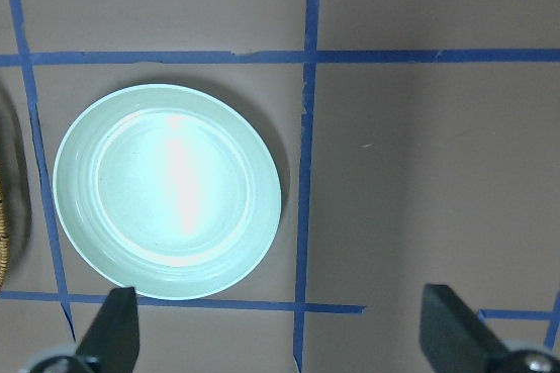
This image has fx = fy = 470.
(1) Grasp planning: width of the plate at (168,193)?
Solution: 19.6 cm
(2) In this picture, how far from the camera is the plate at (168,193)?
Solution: 42.1 cm
